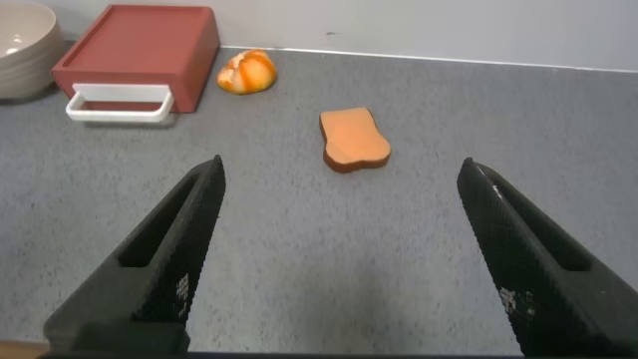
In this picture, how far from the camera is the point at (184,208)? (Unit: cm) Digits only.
9.2

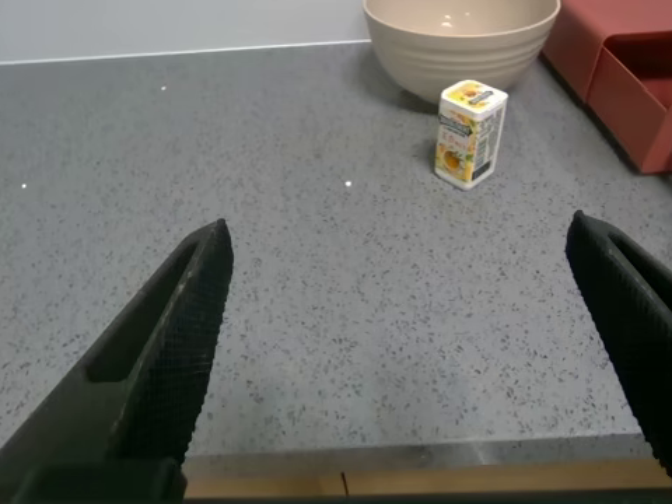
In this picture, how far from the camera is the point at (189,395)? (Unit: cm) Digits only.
9.0

